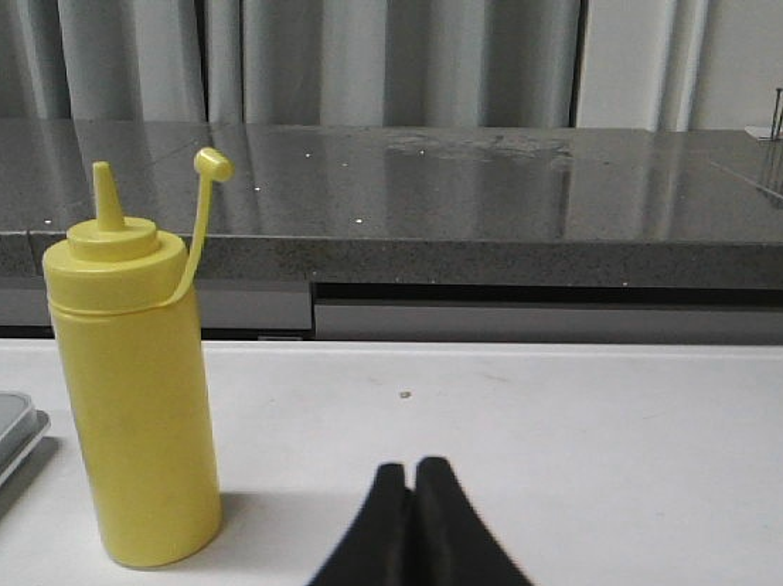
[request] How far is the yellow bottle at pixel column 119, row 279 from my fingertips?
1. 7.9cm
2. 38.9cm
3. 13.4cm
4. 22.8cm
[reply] 4
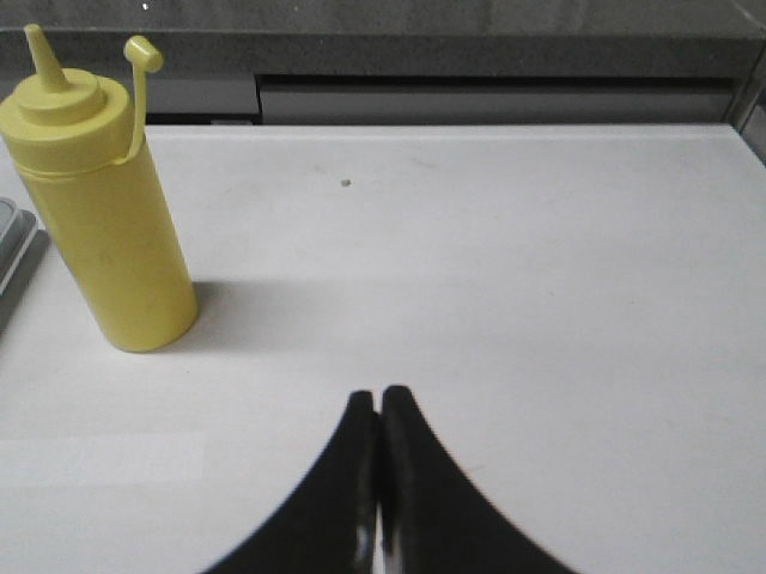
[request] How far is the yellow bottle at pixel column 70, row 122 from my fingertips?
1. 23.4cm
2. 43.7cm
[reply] 1
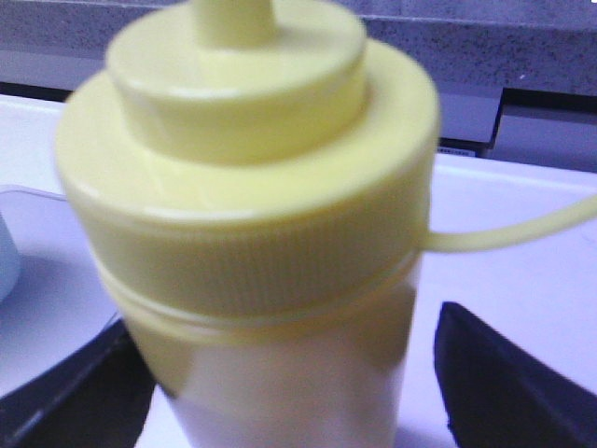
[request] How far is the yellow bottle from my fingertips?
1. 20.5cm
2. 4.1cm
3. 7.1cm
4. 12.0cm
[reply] 3
